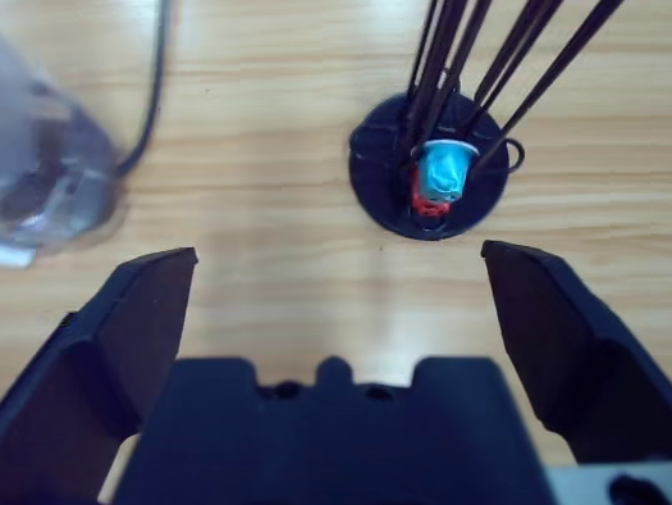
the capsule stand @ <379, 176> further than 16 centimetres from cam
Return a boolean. true
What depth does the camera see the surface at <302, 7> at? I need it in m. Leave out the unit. 0.304
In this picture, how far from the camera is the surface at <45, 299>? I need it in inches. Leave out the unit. 10.5
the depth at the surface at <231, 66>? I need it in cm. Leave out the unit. 29.7
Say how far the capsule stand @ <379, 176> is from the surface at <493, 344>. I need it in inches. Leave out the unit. 5.5
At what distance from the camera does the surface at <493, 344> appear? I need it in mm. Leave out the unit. 255
